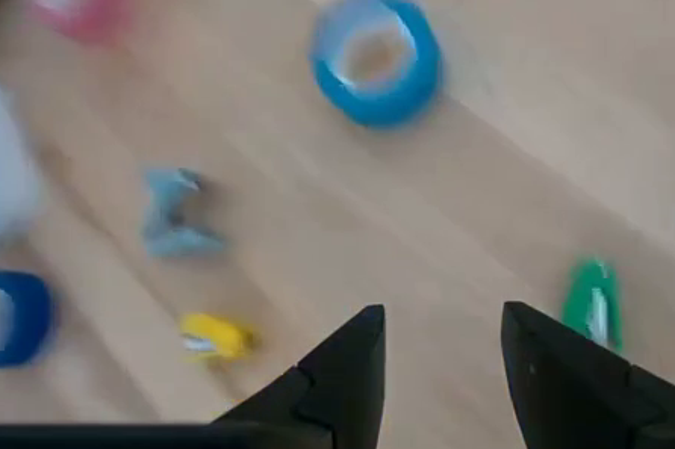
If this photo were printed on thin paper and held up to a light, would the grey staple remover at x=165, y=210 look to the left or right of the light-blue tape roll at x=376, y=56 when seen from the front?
Left
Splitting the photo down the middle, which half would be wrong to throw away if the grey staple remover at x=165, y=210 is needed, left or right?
Left
